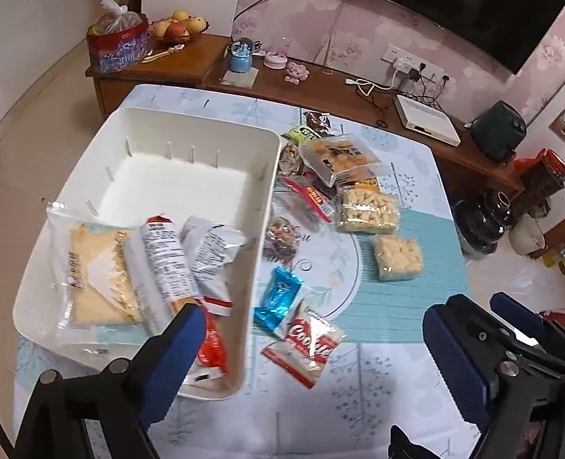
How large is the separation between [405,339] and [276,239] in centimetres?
23.1

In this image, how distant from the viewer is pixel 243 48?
1.02m

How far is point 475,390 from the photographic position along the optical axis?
0.06 meters

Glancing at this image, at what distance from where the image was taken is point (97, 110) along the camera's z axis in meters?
1.32

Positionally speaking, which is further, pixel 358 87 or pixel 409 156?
pixel 358 87

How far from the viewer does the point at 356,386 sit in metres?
0.32

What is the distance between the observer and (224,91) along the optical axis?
102.9cm

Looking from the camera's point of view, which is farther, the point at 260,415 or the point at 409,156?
the point at 409,156

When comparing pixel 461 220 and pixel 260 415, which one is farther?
pixel 461 220

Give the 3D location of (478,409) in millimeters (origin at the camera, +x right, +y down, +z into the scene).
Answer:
(55, 54, 57)

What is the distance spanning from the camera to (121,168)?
1.301ft

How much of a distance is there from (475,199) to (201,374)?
5.078ft

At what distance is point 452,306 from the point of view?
0.15m

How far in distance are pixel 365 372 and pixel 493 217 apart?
131.0cm

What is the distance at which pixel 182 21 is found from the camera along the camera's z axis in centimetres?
90.2

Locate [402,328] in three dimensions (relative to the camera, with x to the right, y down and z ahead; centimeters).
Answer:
(16.9, 14.4, 36.9)

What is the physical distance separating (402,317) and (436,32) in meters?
1.36

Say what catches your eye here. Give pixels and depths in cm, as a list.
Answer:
- white bin (183, 173): 42.1 cm
- blue wrapper (278, 301): 33.9 cm
- wooden sideboard (266, 77): 112.5 cm
- long biscuit pack (164, 267): 27.7 cm
- red-and-white cookie pack (308, 344): 32.2 cm
- silver wrapper (212, 253): 32.2 cm
